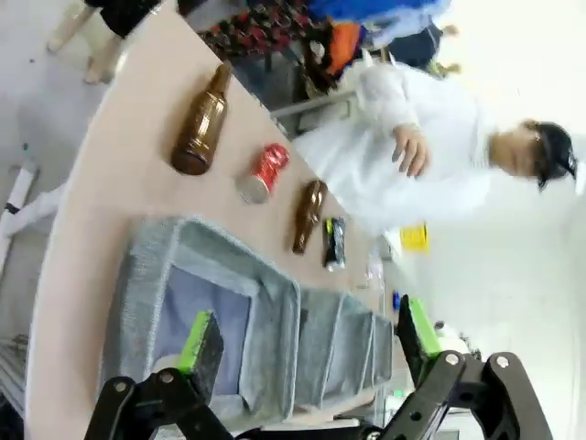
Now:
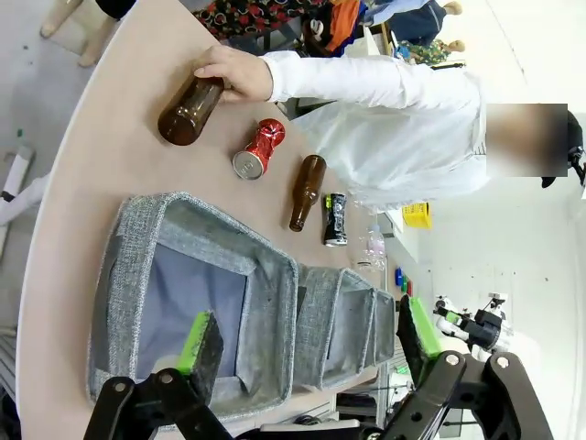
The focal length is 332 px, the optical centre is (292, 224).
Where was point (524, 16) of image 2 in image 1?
[522, 40]
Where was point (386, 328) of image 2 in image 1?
[384, 351]
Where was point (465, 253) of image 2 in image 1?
[463, 277]
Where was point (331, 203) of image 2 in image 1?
[332, 227]
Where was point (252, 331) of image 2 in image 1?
[255, 351]
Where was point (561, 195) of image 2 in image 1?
[559, 218]
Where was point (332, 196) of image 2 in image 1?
[333, 221]
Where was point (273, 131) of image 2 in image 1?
[277, 155]
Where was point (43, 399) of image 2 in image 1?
[53, 410]
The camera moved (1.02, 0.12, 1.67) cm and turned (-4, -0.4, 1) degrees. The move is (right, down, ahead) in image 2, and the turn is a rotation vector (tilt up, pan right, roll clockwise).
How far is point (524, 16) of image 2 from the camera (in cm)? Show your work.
Match in image 1: (522, 40)
Lens distortion: too large to triangulate
Depth ≈ 208.1 cm
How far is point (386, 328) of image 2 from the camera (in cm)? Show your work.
Match in image 1: (384, 351)
Lens distortion: too large to triangulate
Depth ≈ 109.0 cm
